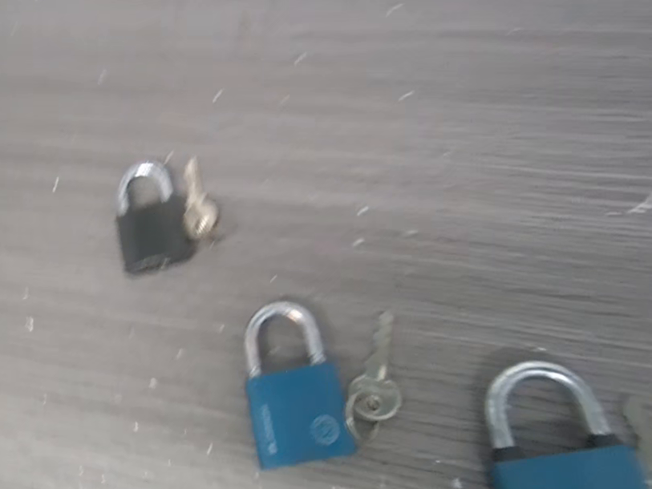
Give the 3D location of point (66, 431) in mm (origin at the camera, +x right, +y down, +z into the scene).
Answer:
(-114, 79, 215)

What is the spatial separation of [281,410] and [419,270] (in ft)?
0.275

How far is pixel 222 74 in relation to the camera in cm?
28.4

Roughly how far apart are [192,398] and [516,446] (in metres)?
0.123

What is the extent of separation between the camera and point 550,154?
27.6cm

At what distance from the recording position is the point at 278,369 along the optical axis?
233 mm

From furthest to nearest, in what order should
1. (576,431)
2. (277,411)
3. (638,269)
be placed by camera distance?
(638,269)
(576,431)
(277,411)

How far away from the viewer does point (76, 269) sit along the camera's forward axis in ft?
0.793

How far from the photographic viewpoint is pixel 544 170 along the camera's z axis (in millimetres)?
273

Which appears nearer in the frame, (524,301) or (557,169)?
(524,301)

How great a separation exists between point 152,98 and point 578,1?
0.202 meters

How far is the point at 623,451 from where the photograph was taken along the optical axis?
8.65 inches

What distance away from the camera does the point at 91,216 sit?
0.826ft

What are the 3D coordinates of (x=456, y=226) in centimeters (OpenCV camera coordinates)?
(5.0, -0.6, 26.1)

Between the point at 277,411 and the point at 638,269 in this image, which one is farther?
the point at 638,269

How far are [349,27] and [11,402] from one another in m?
0.240

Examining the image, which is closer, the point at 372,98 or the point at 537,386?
the point at 537,386

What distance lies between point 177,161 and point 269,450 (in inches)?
5.45

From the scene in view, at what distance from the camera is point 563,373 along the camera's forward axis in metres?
0.235

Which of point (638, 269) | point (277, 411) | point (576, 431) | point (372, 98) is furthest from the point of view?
point (372, 98)

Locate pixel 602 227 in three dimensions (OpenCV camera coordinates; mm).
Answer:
(104, -5, 265)

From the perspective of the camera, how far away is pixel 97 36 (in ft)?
0.950

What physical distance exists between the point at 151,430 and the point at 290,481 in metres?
0.062
